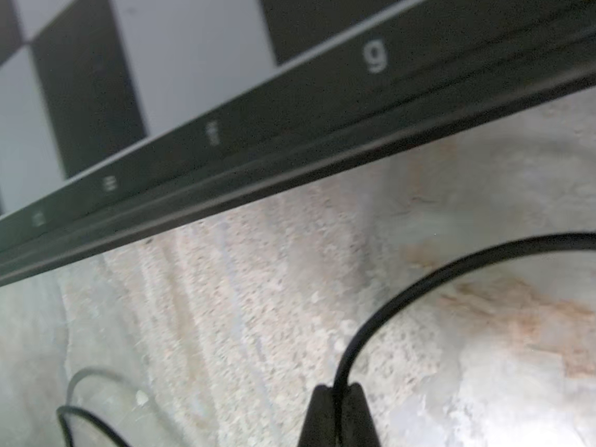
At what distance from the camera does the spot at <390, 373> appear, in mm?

Somewhere near 121 millimeters.

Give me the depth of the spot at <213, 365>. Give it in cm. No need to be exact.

I'd say 16 centimeters.

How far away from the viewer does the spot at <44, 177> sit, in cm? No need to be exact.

Depth: 12 centimeters.

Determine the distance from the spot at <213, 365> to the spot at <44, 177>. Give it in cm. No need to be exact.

About 9 centimeters.

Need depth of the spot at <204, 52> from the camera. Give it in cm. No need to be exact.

Maybe 8 centimeters.

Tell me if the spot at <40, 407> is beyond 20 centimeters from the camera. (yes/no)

yes

